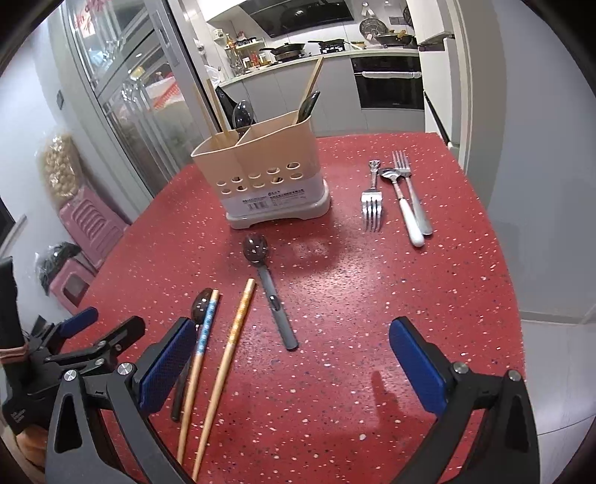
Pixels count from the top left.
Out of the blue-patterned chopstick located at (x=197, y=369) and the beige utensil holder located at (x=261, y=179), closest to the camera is the blue-patterned chopstick.
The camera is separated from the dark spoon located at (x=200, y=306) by 0.254 metres.
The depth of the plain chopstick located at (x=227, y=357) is 0.202 metres.
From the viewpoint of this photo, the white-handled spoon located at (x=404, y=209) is 0.262 metres away.
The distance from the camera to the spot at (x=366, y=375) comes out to 0.164 metres.
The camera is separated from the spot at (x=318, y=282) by 0.241 metres.
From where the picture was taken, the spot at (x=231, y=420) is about 0.162 metres away.
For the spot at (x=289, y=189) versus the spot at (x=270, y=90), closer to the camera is the spot at (x=289, y=189).
